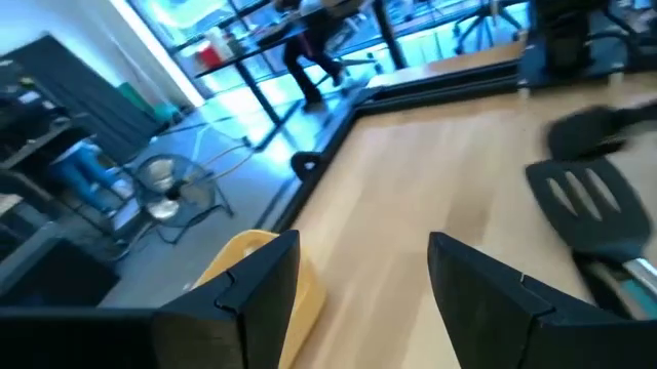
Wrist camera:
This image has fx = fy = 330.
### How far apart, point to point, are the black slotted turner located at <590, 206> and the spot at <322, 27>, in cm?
Approx. 199.7 centimeters.

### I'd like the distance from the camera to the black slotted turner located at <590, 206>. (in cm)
Approx. 31.3 centimeters.

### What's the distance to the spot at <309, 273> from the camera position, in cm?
Approx. 37.2 centimeters.

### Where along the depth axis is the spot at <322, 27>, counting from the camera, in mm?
Approx. 2016 millimeters.

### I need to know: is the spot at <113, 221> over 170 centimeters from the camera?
Yes.

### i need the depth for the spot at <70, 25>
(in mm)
Approx. 3568 millimeters.

